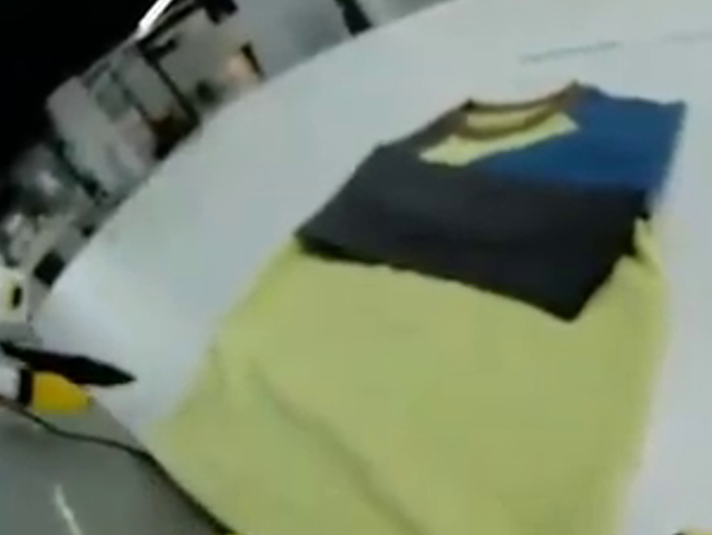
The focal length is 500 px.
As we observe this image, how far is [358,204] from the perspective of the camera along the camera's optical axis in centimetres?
46.1

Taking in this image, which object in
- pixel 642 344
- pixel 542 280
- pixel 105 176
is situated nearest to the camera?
pixel 642 344

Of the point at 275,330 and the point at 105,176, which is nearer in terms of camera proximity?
the point at 275,330

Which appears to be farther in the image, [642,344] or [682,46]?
[682,46]

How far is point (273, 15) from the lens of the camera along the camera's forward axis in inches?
121.52

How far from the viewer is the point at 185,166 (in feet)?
4.583

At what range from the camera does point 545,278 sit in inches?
10.61

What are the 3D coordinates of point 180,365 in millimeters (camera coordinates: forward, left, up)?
(476, 178, -92)

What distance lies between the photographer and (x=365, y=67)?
100.2 centimetres

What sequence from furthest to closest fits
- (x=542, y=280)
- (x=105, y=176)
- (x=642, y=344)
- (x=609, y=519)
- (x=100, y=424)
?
(x=105, y=176)
(x=100, y=424)
(x=542, y=280)
(x=642, y=344)
(x=609, y=519)

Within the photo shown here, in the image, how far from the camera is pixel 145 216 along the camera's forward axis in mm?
1232

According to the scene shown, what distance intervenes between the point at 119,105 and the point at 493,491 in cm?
643.5

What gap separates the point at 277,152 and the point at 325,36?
2.491 metres

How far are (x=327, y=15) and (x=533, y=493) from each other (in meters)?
3.177

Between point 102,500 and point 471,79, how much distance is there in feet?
2.054

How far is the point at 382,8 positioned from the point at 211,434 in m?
2.925

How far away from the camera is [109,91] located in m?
5.374

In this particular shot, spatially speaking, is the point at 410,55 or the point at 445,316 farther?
the point at 410,55

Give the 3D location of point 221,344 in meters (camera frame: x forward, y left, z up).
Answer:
(0.434, 0.122, -0.065)

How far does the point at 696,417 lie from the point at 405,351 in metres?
0.173

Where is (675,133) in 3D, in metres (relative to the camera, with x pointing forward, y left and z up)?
(0.295, -0.218, 0.102)

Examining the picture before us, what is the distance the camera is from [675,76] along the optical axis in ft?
1.178

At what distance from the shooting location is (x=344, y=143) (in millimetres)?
672
